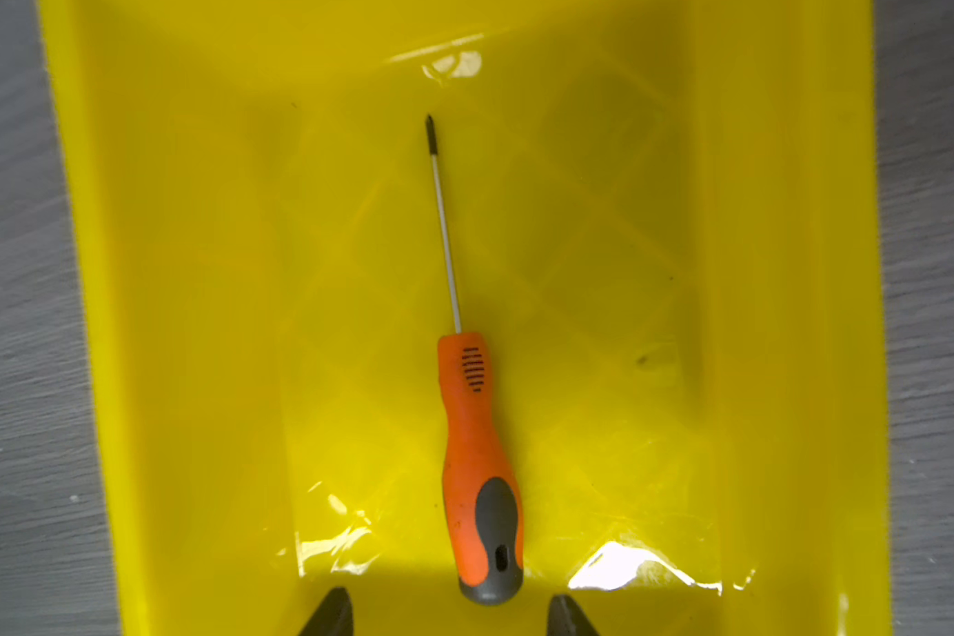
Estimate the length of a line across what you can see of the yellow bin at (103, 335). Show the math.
Physical span ≈ 17.0 cm
Edges: (89, 348), (884, 348)
Apparent span = 884 - 89 = 795 px
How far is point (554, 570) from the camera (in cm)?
16.5
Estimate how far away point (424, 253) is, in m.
0.17
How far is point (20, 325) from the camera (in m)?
0.24
